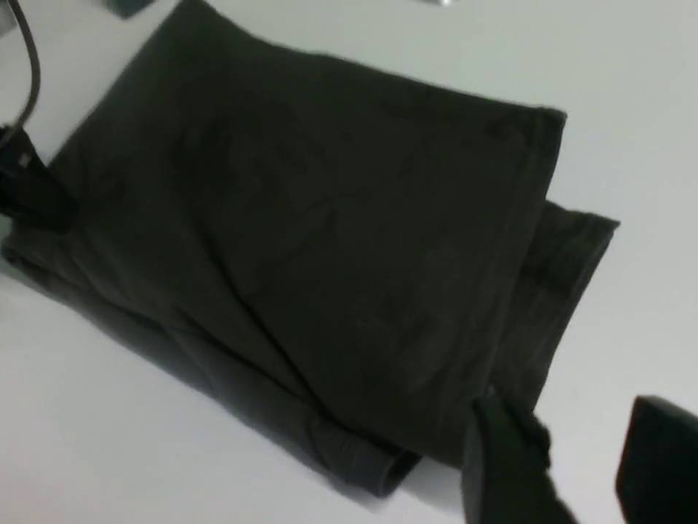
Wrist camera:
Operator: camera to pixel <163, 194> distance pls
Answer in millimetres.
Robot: About 481 mm
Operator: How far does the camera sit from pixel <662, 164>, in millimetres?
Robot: About 451 mm
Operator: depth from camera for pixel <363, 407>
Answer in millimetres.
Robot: About 393 mm
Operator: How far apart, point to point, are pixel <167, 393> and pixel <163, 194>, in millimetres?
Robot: About 148 mm
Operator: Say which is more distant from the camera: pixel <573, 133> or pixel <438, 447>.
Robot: Pixel <573, 133>
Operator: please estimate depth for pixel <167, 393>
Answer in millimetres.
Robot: About 424 mm
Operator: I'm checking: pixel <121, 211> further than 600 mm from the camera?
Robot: No
